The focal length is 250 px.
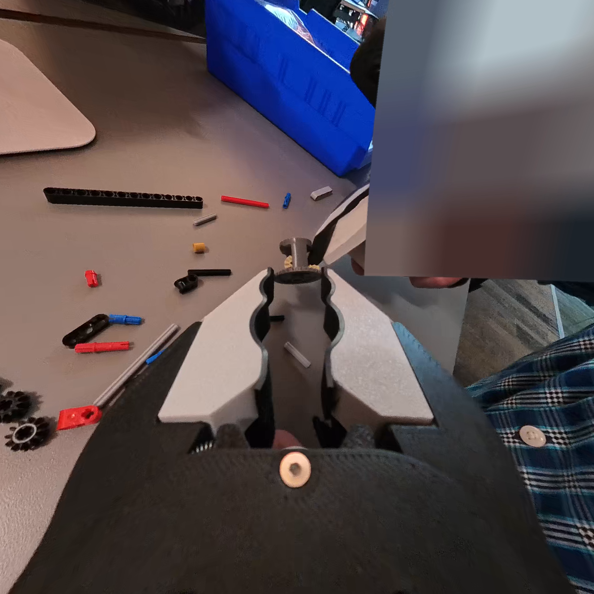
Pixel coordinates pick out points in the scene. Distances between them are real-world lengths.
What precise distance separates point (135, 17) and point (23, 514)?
59.8cm

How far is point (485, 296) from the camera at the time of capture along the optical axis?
1.874 meters

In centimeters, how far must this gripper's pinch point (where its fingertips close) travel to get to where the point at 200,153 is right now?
20.7

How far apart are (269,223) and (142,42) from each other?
35.3cm

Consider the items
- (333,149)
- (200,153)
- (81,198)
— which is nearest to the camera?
(81,198)

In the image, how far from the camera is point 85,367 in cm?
13.2

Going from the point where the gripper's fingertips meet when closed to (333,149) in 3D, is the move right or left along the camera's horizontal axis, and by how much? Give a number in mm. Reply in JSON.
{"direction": "right", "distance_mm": 49}

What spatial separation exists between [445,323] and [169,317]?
10.71 inches

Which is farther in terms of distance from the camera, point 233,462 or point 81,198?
point 81,198

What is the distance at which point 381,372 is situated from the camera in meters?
0.074

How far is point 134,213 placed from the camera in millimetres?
195

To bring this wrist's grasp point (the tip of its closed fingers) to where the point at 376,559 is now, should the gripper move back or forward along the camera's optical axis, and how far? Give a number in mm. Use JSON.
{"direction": "back", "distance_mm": 113}

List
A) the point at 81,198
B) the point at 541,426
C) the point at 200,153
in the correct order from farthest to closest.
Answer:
the point at 200,153 > the point at 81,198 > the point at 541,426

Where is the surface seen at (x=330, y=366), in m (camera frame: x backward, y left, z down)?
(-0.076, -0.010, 0.021)

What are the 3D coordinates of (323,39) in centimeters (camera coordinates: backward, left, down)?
(-43.2, -4.6, -44.7)

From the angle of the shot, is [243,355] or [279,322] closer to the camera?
[243,355]

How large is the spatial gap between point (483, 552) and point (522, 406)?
0.167 meters

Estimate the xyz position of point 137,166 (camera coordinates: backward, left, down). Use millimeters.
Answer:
(-222, 142, -117)

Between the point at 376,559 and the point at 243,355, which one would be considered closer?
the point at 376,559

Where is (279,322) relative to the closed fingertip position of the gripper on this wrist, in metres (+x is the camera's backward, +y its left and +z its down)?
(-0.041, 0.013, 0.035)

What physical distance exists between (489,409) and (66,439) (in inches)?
9.66

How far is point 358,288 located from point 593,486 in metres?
0.182

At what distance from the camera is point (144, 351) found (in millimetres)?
143

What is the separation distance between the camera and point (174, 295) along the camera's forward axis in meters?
0.172

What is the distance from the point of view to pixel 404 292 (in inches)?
10.83

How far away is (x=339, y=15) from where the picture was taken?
2.801 metres

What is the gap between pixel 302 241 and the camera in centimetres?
14.5
